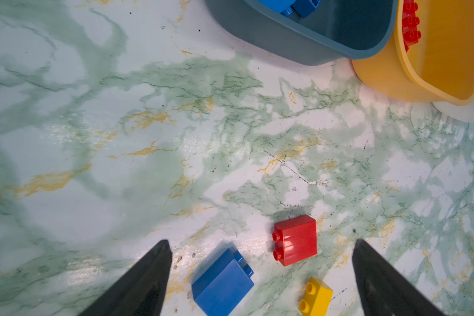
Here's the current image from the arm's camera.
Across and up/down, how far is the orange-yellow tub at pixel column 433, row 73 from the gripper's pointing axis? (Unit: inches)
9.5 in to the right / 1.1 in up
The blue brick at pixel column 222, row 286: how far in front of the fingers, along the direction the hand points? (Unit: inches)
1.3 in
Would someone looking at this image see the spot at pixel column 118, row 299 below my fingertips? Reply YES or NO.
YES
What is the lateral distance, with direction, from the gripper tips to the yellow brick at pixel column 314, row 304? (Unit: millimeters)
53 mm to the right
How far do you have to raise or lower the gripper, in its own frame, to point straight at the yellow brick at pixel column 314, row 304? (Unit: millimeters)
142 mm down
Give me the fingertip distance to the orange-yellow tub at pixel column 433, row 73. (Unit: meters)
0.329 m
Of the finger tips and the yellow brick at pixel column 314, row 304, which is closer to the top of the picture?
the finger tips
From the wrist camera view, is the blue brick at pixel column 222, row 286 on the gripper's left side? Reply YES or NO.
YES
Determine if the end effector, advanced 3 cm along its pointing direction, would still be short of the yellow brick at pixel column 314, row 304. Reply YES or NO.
YES
